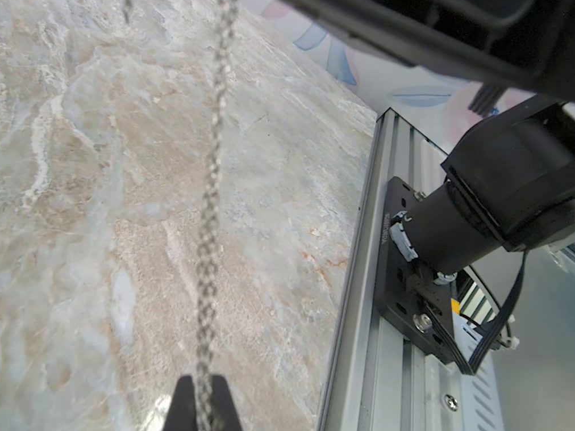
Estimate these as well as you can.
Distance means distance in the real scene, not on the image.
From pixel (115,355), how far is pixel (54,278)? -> About 0.046 m apart.
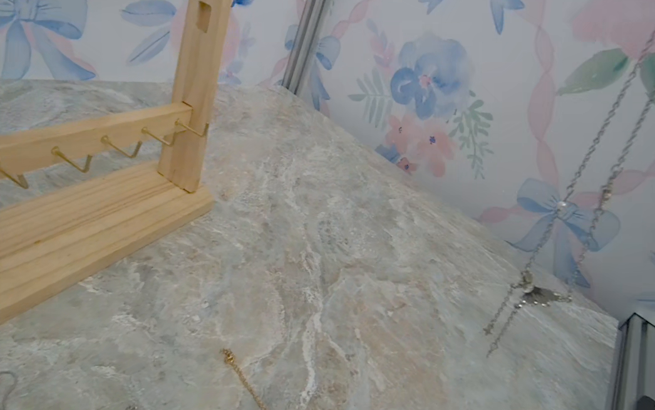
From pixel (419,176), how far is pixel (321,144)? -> About 0.207 m apart.
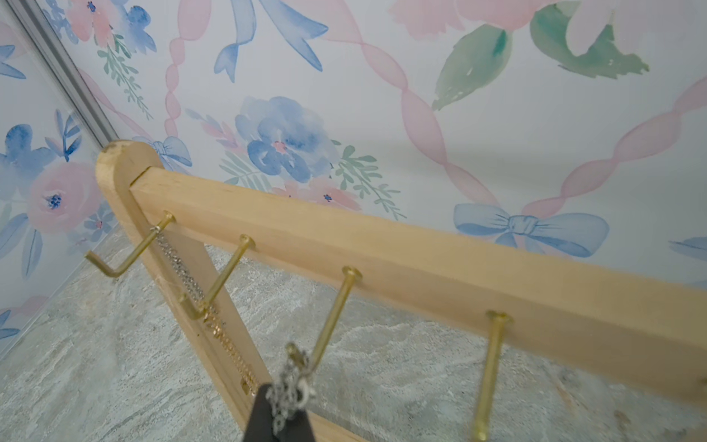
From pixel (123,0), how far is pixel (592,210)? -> About 0.589 m apart.
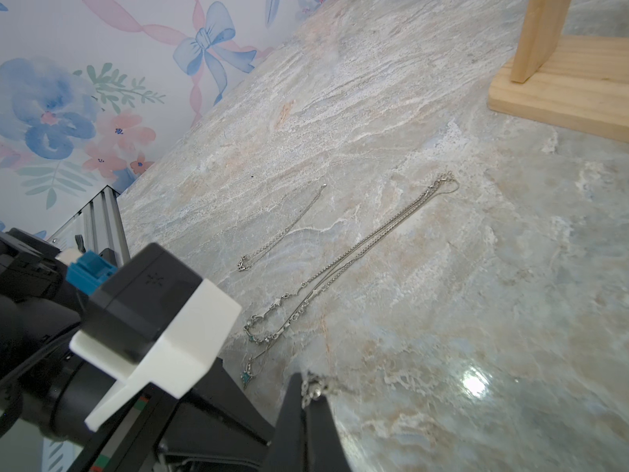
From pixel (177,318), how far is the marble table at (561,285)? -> About 0.221 m apart.
